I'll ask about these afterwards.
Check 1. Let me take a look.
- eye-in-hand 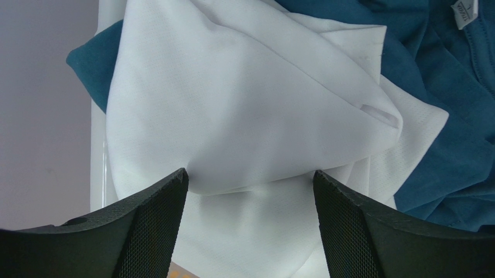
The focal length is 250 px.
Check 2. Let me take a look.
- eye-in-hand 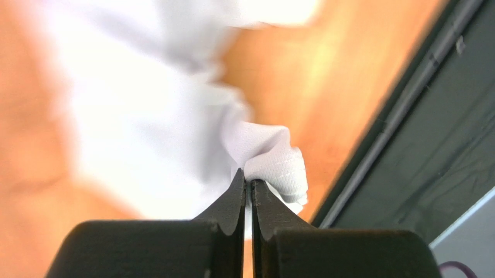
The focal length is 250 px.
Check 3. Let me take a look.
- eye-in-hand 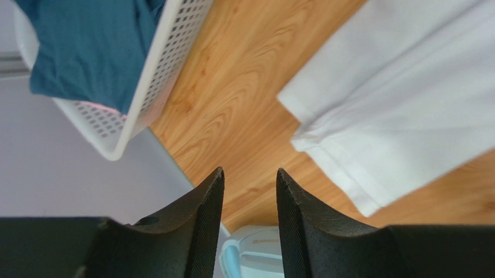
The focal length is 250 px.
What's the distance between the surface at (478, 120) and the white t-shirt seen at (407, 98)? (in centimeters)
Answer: It's about 5.9 cm.
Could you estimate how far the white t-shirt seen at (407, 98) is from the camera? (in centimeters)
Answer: 24.4 cm from the camera.
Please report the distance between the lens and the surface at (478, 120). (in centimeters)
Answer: It's roughly 22.2 cm from the lens.
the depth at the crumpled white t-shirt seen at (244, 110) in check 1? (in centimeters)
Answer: Roughly 13.7 cm from the viewpoint.
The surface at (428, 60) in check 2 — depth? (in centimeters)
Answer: Its depth is about 17.0 cm.
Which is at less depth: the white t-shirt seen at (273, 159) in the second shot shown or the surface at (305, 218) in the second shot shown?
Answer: Looks like the white t-shirt seen at (273, 159) in the second shot shown.
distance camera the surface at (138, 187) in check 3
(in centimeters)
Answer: Close to 47.3 cm.
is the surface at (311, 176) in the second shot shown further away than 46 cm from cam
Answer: no
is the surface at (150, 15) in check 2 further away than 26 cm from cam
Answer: no
